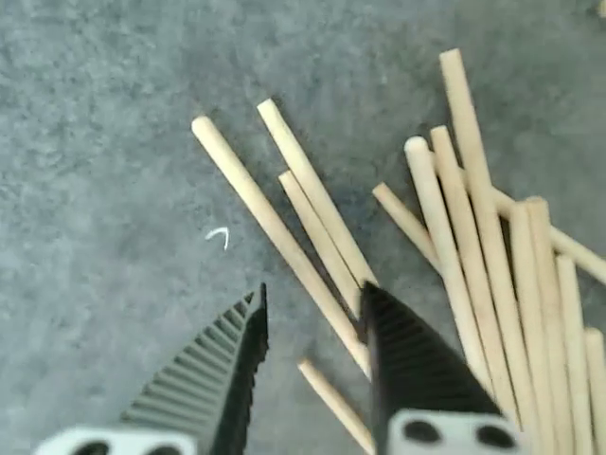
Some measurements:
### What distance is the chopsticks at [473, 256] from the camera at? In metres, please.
0.113 metres

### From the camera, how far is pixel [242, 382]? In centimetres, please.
9.7 centimetres

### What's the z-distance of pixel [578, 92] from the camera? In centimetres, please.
10.2 centimetres

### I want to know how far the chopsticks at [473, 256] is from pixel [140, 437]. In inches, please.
3.4 inches

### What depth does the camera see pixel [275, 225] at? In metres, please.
0.116 metres

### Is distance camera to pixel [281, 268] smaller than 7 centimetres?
no

